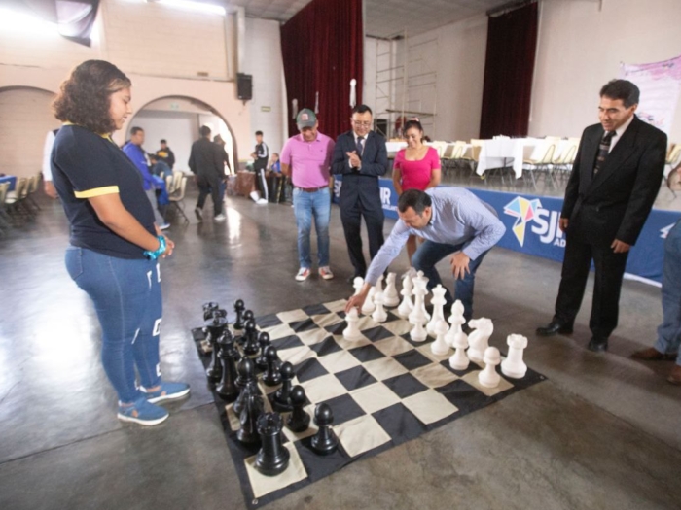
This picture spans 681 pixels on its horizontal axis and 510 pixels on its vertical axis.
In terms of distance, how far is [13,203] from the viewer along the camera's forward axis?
252 inches

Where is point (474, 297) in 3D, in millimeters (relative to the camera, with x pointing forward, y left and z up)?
(2877, -977, -311)

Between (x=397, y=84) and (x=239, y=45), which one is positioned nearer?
(x=239, y=45)

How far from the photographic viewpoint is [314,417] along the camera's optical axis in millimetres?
1431

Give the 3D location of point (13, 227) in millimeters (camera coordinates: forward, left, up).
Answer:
(5953, 4668, 390)

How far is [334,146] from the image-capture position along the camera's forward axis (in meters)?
3.10

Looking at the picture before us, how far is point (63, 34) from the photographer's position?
9154 millimetres

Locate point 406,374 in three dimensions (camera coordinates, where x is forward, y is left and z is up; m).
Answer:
(1.84, -0.31, -0.55)

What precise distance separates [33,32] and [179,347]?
410 inches

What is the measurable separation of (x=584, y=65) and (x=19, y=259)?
10053 millimetres

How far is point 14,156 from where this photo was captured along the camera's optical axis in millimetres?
10061

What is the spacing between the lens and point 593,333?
6.86ft

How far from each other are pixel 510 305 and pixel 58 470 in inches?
99.3

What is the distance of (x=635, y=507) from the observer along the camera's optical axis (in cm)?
115

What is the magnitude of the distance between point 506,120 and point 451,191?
9.01 metres

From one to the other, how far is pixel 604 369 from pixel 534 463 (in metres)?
0.87

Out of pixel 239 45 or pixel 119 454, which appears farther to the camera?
pixel 239 45

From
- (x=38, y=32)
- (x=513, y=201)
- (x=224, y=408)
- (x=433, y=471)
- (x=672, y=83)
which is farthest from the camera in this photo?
(x=38, y=32)

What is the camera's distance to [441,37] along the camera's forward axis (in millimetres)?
11640

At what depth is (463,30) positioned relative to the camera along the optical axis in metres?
10.9

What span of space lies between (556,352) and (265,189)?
277 inches

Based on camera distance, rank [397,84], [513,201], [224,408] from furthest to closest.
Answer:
1. [397,84]
2. [513,201]
3. [224,408]

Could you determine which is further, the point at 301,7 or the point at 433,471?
the point at 301,7
